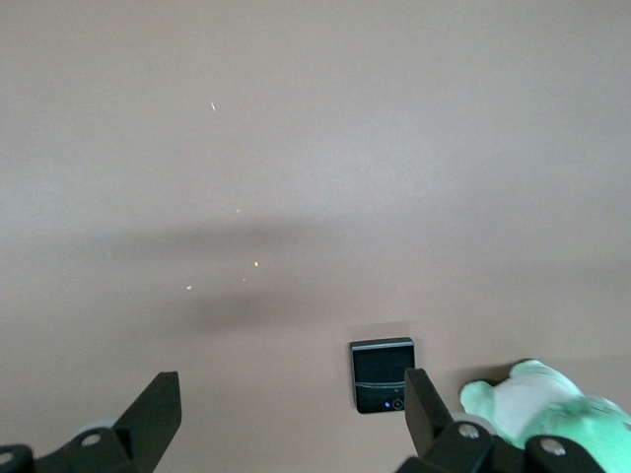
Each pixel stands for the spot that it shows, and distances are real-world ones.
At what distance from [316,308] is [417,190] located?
17.1 cm

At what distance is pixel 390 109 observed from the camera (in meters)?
0.40

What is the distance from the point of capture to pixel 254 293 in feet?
1.40

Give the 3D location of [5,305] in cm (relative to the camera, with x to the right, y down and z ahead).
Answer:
(-35.6, 7.7, 43.0)

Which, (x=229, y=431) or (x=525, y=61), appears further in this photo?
(x=229, y=431)

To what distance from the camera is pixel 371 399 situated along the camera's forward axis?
43.1cm

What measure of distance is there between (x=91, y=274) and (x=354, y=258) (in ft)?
0.97

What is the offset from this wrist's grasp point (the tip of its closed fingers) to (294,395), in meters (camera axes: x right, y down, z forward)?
(-0.017, 0.123, 0.278)

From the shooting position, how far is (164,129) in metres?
0.41

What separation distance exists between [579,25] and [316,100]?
0.28 meters

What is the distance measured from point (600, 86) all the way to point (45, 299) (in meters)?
0.65

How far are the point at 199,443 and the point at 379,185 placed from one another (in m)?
0.37

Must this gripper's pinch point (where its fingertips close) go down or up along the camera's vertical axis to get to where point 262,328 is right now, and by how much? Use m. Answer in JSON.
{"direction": "down", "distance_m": 0.043}

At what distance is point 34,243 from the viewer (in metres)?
0.42

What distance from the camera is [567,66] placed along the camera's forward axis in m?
0.40

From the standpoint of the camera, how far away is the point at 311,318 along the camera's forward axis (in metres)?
0.43

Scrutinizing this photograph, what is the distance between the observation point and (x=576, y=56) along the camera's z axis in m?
0.39

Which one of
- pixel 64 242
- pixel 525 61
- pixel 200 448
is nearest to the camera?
pixel 525 61

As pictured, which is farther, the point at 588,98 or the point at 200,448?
the point at 200,448

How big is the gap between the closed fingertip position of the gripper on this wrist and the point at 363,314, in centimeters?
27.5

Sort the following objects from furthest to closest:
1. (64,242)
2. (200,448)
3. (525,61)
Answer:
(200,448) → (64,242) → (525,61)

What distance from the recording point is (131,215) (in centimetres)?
41.8

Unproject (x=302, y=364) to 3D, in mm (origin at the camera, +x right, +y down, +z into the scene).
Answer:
(-18, 145, 437)

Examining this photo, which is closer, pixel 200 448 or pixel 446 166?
pixel 446 166

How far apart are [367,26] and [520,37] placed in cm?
15.9

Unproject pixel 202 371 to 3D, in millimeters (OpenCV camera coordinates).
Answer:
(-133, 154, 439)

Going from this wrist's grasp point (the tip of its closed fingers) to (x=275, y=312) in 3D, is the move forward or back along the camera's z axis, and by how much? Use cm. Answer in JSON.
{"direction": "forward", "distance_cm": 26.7}
